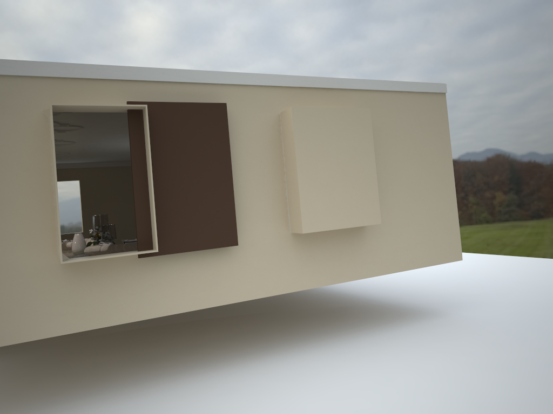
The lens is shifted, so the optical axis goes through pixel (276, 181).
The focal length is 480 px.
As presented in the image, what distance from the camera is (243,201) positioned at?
5081mm

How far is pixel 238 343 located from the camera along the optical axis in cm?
599

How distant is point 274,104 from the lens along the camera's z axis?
5.33 m

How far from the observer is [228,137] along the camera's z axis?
4.92 m

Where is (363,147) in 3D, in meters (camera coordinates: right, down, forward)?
(1.00, -0.39, 5.50)

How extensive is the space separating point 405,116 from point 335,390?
3.51 meters

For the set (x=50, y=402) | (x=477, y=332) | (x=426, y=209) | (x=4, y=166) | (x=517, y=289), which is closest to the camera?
(x=4, y=166)

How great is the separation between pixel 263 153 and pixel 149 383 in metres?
2.65

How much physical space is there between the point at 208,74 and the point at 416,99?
288cm

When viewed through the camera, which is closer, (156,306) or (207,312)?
(156,306)

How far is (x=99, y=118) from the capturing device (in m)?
6.91

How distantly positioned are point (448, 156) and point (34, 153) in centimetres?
501

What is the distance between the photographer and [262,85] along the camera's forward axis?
5279 mm

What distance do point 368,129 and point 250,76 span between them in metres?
1.49

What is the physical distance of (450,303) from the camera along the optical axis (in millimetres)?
7095

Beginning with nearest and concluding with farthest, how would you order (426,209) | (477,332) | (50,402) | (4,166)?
(4,166), (50,402), (477,332), (426,209)

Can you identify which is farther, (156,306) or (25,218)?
(156,306)

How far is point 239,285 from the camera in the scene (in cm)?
498

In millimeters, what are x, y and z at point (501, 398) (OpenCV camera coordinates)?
(1801, 1738, 3819)

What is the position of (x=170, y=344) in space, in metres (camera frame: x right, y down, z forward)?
(-1.37, 2.12, 6.20)

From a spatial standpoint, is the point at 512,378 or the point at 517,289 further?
the point at 517,289

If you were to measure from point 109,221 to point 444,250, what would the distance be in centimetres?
902

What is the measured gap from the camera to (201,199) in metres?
4.74
